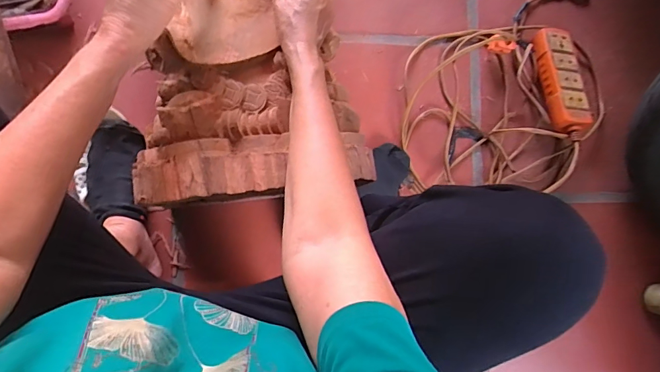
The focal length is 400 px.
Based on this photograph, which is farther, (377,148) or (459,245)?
(377,148)

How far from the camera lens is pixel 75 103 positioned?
33.8cm

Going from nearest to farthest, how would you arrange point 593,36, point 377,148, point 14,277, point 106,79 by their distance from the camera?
point 14,277 → point 106,79 → point 377,148 → point 593,36

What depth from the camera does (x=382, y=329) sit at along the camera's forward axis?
0.866 feet

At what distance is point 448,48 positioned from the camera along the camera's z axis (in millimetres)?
705

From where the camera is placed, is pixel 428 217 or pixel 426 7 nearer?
pixel 428 217

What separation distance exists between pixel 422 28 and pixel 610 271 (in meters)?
0.643

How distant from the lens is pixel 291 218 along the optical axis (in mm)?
367

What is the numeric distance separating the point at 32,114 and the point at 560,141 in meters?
0.746

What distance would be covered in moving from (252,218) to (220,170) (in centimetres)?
21.2

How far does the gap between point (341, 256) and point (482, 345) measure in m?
0.126

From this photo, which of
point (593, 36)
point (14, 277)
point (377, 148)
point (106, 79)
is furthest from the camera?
point (593, 36)

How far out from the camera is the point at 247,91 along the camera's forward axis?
0.469 meters

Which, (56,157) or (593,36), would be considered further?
(593,36)

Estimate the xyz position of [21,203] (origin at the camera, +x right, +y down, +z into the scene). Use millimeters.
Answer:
(-234, 13, 307)

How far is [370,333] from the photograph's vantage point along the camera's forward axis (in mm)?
262

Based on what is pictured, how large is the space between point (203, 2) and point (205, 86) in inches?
3.97

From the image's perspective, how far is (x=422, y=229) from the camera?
322mm

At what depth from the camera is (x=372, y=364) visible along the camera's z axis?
0.816ft

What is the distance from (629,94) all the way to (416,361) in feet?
2.351

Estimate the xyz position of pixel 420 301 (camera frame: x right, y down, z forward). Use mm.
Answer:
(70, 89, 312)

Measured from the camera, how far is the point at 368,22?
0.691 metres

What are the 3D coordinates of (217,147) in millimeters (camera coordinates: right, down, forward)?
(-128, -43, 459)
